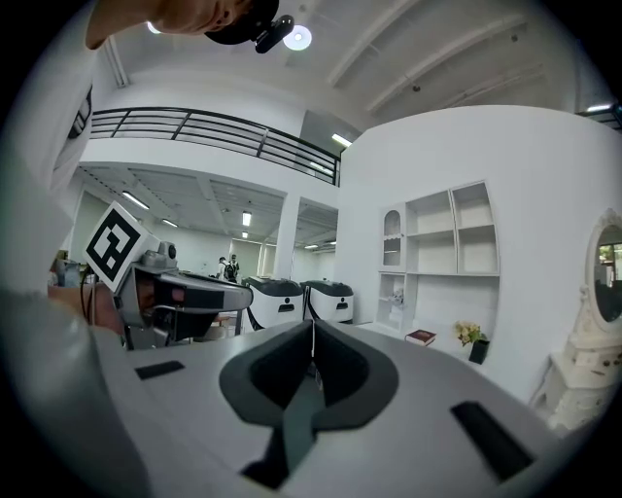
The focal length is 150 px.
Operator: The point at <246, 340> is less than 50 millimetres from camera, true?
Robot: No.
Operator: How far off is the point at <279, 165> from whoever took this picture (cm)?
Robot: It's 226.1 centimetres away.
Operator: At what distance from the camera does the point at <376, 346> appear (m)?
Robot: I'd say 0.066 metres.
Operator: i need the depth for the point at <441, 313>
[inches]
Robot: Roughly 37.3 inches from the viewpoint.
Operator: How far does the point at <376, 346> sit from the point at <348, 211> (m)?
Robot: Looks like 2.501 metres.
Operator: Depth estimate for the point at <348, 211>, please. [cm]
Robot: Around 240.8 centimetres.
